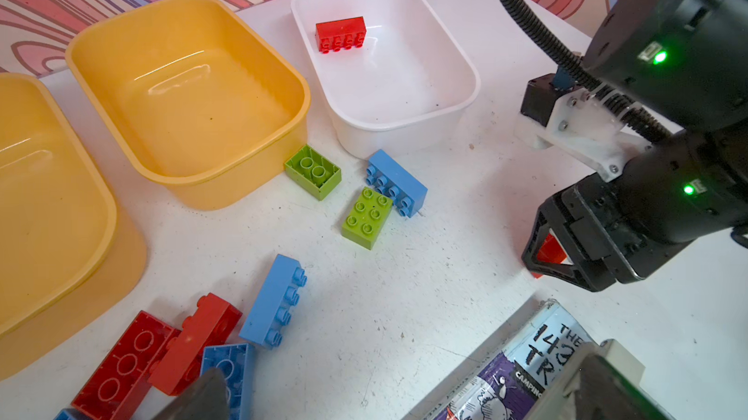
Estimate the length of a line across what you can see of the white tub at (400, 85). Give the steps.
True span: about 16.7 cm
Edge pixels: (320, 83), (450, 35)
Span in the image = sqrt((450 - 320)^2 + (83 - 35)^2) = 139 px
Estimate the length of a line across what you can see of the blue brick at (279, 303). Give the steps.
True span: about 3.0 cm
Edge pixels: (257, 294), (292, 309)
Span in the image = sqrt((292 - 257)^2 + (309 - 294)^2) = 38 px
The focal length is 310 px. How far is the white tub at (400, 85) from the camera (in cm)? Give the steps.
Distance = focal length * true span / span in the image = 310 * 16.7 / 139 = 37.2 cm
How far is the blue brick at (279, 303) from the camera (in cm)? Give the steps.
Distance = focal length * true span / span in the image = 310 * 3.0 / 38 = 24.5 cm
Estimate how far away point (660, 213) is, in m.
0.19
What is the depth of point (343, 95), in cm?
39.1
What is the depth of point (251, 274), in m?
0.28
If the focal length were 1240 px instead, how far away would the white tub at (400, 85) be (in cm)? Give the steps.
Distance = focal length * true span / span in the image = 1240 * 16.7 / 139 = 149.0 cm
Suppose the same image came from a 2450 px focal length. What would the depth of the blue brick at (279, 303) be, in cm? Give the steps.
Distance = focal length * true span / span in the image = 2450 * 3.0 / 38 = 193.4 cm
